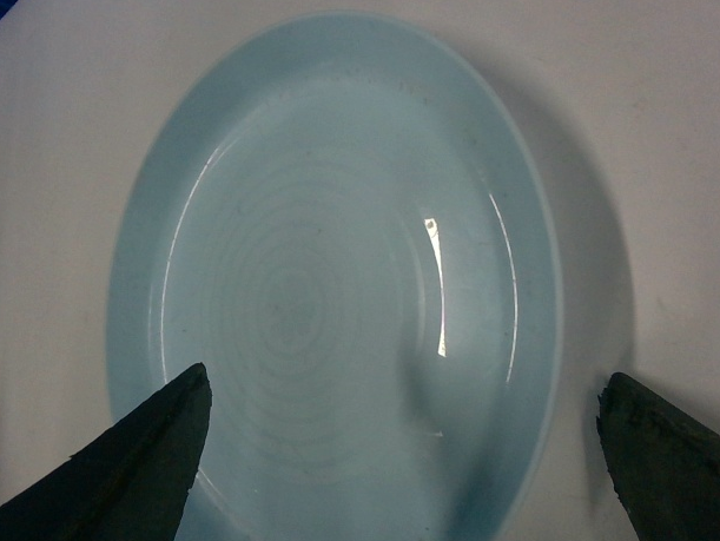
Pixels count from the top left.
### How far back from the lens is the tray located at (331, 290)? Answer in a sentence.
The tray located at (331, 290) is at a depth of 5.9 inches.

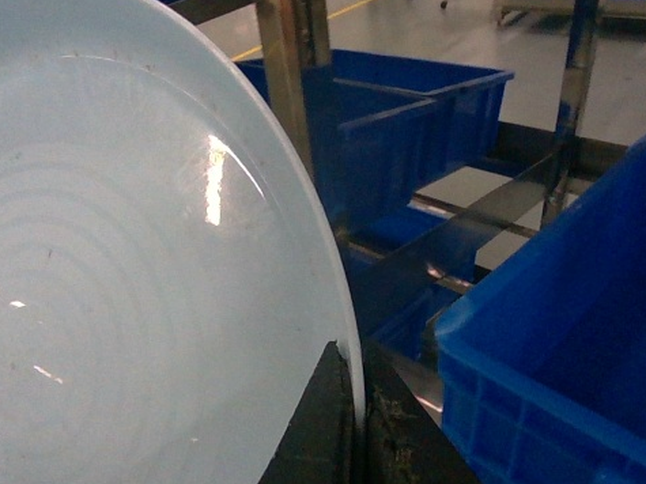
### How far back from the lens is the spot at pixel (637, 354)? Answer in a sentence.
The spot at pixel (637, 354) is at a depth of 23.2 inches.

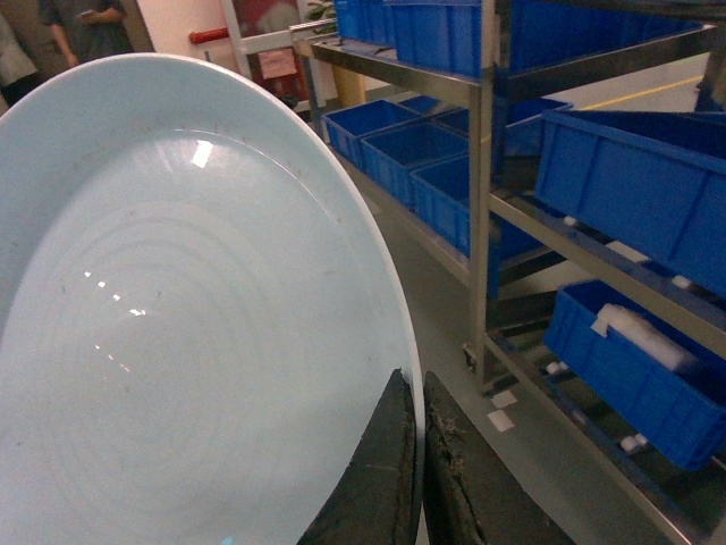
### How far back from the lens is the spot at pixel (41, 366)? Answer in a sentence.
The spot at pixel (41, 366) is at a depth of 5.8 inches.

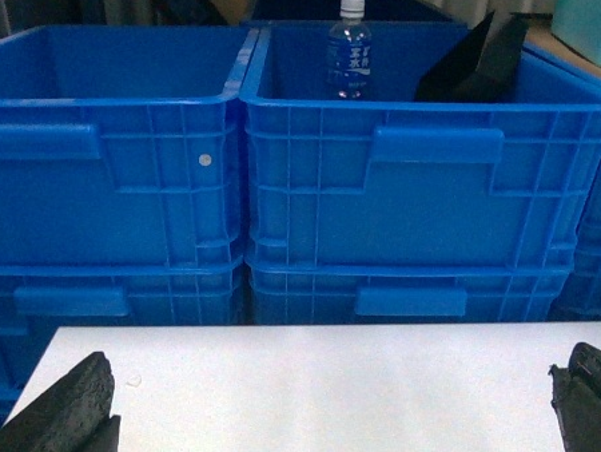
### How far back from the lens is the spot at pixel (545, 79)? Answer in a sentence.
The spot at pixel (545, 79) is at a depth of 21.8 inches.

